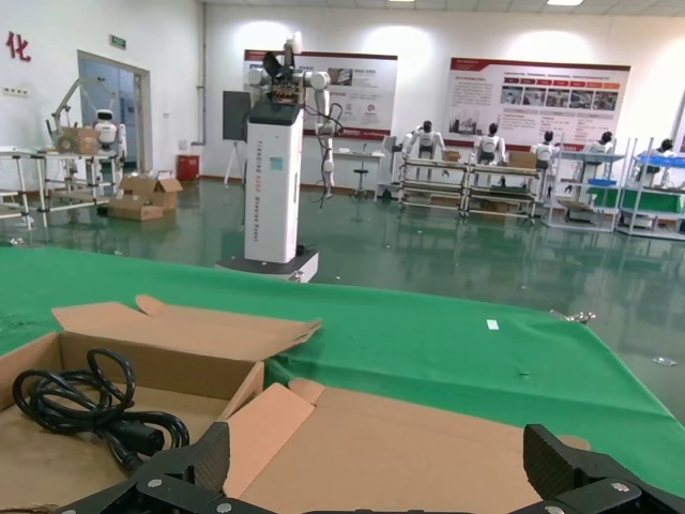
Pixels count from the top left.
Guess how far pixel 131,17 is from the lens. about 5.72 meters
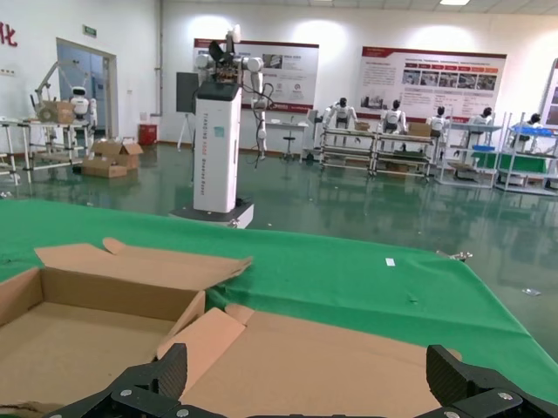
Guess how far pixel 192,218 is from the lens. about 2.44 meters
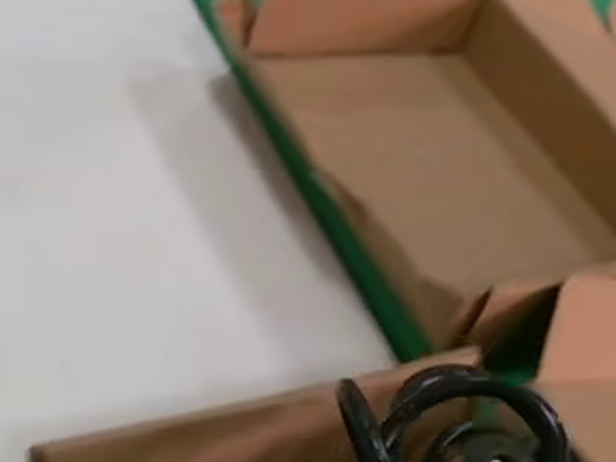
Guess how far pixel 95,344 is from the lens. about 0.37 meters
